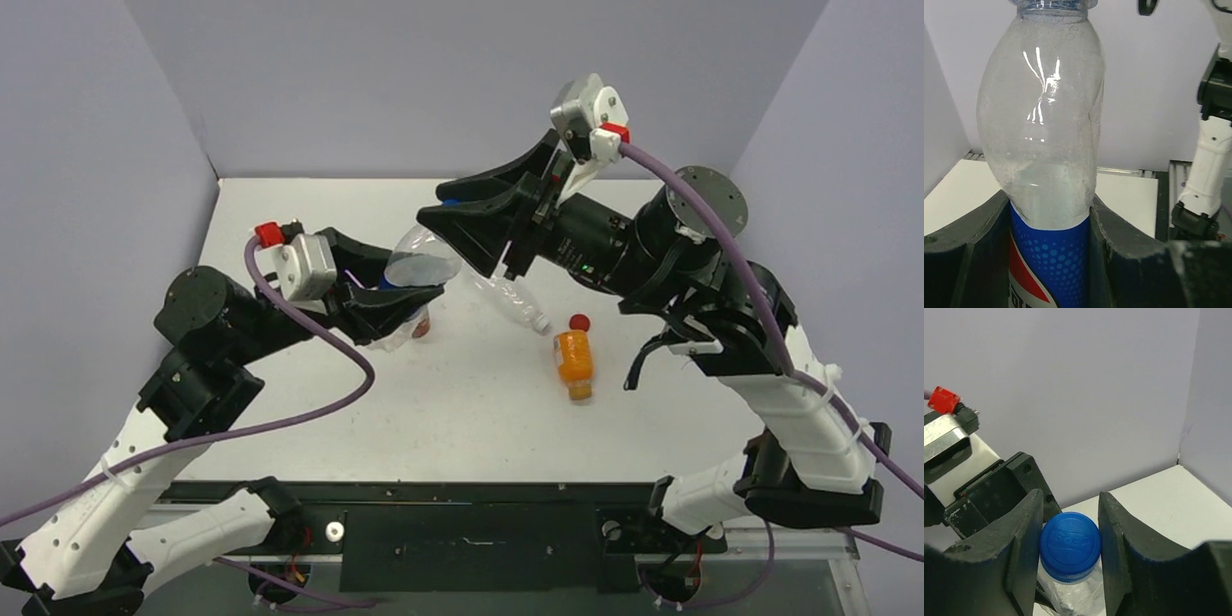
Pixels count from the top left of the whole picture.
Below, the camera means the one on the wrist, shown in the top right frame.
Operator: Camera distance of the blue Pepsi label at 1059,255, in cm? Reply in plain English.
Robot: In this image, the depth of the blue Pepsi label at 1059,255 is roughly 9.0 centimeters.
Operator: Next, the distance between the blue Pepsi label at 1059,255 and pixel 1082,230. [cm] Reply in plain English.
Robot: Straight-line distance, the blue Pepsi label at 1059,255 to pixel 1082,230: 1.1 centimeters.
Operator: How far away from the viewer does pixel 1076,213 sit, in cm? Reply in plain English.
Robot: The depth of pixel 1076,213 is 9.1 centimeters.
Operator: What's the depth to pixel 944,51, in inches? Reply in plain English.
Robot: Relative to the camera, pixel 944,51 sits at a depth of 33.5 inches.
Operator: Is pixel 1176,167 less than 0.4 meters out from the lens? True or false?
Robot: False
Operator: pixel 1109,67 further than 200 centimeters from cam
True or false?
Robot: False
